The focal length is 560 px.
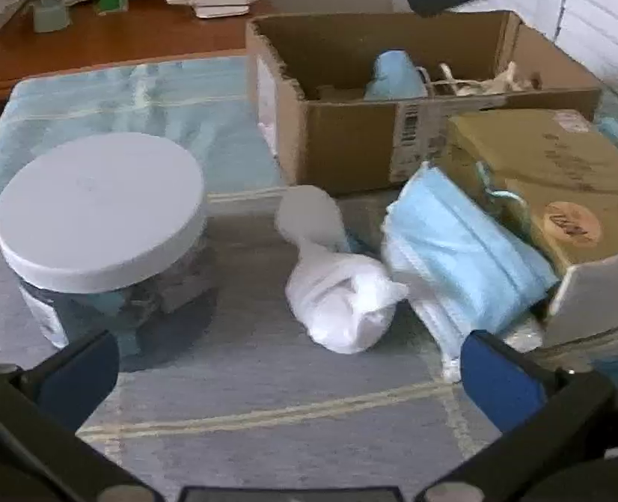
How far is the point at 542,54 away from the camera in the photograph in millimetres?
398

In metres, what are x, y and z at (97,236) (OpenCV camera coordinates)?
(-0.085, -0.005, 0.214)

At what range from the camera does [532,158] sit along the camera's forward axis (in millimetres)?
277

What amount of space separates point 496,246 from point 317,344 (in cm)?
9.5

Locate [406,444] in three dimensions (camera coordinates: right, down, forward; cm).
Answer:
(4.2, 8.3, 22.7)

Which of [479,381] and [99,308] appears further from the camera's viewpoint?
[99,308]

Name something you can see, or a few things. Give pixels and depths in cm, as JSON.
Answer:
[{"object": "bench", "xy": [267, 397], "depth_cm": 24.3}, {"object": "white-lidded jar", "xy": [102, 210], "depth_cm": 22.5}, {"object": "rolled white sock", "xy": [343, 300], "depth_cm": 25.0}]

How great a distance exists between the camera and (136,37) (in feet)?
2.204

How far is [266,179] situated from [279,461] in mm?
192

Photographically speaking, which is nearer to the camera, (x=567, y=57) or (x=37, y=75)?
(x=567, y=57)

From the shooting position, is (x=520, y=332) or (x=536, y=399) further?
(x=520, y=332)

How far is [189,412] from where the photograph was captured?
236 millimetres

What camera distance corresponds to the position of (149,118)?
409 mm

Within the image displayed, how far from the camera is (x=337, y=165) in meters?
0.326

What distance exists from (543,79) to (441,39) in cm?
9.1

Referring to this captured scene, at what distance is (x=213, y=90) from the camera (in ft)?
1.456

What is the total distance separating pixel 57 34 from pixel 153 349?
24.47 inches

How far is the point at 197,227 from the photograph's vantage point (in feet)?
0.750
